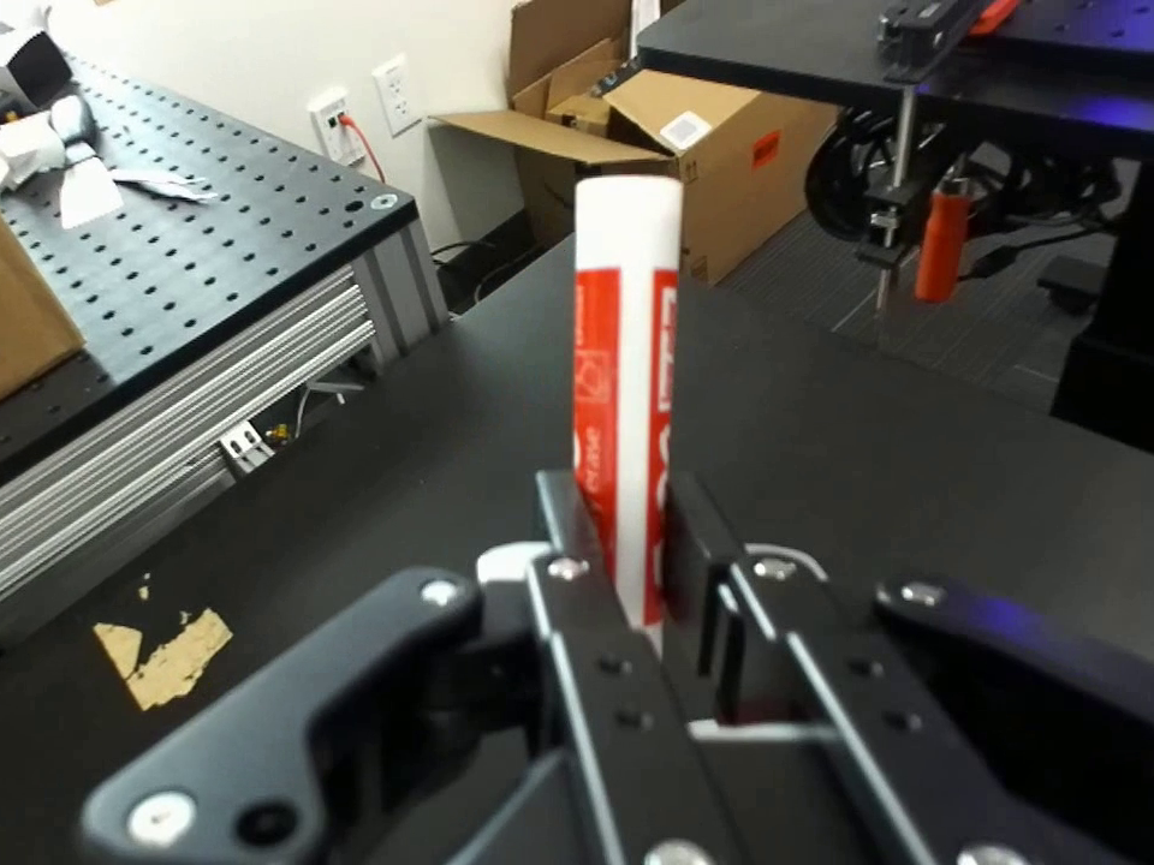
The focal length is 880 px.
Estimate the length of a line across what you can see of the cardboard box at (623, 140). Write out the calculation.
Real span ≈ 52.6 cm
Edge pixels: (509, 82), (784, 224)
Span in the image = √((784 - 509)² + (224 - 82)²) = 309 px
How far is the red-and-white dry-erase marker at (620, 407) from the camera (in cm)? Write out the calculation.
Real span ≈ 1.7 cm
Edge pixels: (573, 406), (670, 410)
Span in the image = √((670 - 573)² + (410 - 406)²) = 97 px
Distance = focal length · real span / span in the image = 880 · 1.7 / 97 = 15.4 cm
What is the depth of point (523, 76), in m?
1.459
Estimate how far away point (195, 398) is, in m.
0.445
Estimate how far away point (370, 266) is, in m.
0.478
